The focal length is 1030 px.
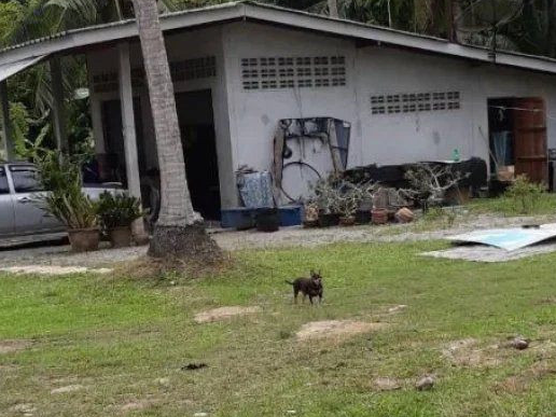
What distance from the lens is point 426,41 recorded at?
20.4m

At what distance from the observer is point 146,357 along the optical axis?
789 centimetres

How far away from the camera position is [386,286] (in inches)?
421

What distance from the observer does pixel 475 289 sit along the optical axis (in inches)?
390

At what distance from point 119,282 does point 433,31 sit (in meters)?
16.7

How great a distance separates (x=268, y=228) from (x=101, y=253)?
3347 millimetres

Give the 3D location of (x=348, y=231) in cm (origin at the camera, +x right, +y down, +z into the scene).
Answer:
(119, 38, 1727)

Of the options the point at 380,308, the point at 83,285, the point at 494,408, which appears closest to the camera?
the point at 494,408

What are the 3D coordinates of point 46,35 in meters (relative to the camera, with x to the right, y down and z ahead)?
(-5.45, -4.08, 24.66)

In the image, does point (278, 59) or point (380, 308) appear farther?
point (278, 59)

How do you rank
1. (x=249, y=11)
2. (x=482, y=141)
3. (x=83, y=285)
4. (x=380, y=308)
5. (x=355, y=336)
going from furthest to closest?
(x=482, y=141), (x=249, y=11), (x=83, y=285), (x=380, y=308), (x=355, y=336)

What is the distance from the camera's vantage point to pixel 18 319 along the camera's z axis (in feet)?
34.7

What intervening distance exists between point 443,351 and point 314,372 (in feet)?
2.93

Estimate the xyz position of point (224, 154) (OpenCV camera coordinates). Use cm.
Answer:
(-100, -101, 1953)

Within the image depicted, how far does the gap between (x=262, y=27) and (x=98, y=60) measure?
4640 mm

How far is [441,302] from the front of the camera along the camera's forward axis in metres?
9.32

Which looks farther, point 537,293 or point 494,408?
point 537,293

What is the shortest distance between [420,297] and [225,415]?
14.1 feet

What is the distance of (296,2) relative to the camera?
33634mm

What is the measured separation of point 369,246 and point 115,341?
6241 millimetres

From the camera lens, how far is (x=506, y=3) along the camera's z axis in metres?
30.0

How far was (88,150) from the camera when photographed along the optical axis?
25300 mm
